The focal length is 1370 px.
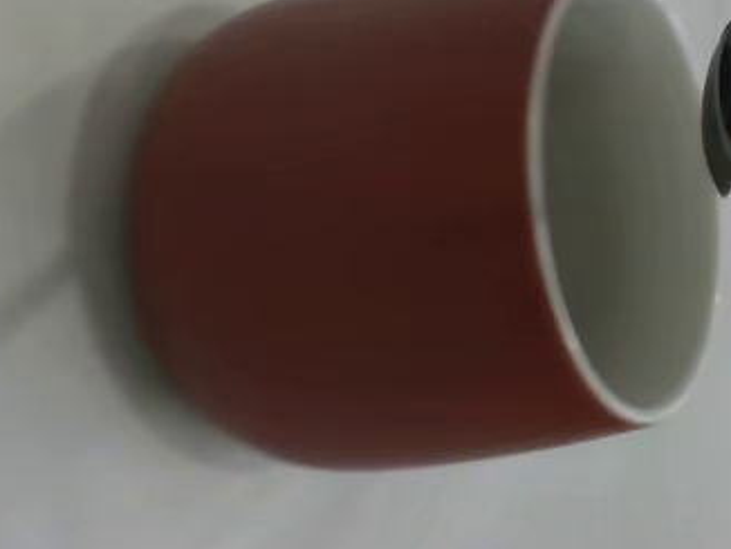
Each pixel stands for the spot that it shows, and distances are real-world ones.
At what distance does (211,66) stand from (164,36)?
4.1 cm

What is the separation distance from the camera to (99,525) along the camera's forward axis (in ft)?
0.832

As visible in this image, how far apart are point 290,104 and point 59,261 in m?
0.055

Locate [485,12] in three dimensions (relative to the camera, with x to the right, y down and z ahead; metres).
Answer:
(0.020, -0.043, 0.225)

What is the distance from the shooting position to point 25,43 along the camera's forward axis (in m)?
0.253

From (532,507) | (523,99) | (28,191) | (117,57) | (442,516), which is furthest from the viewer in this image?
(532,507)

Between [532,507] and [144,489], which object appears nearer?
[144,489]

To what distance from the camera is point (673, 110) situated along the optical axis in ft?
0.918

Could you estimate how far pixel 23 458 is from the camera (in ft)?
0.792

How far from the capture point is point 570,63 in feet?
0.897

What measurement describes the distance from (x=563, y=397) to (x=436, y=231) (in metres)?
0.036

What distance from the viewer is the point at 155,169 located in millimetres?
247

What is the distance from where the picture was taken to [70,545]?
24.8 centimetres

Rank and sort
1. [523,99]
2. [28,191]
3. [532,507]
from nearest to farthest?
[523,99], [28,191], [532,507]

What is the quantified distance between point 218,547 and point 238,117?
9.3 centimetres

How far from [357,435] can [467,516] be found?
12.2 cm

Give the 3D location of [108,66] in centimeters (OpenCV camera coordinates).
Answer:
(-4.9, -4.0, 26.9)

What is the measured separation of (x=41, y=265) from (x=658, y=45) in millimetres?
126

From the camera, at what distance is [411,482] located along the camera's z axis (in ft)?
1.113

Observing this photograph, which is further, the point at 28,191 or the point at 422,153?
the point at 28,191

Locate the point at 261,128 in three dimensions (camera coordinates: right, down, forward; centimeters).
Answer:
(-1.7, -2.4, 23.1)

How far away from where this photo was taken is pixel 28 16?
0.834 ft

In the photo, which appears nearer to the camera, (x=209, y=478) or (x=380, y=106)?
(x=380, y=106)
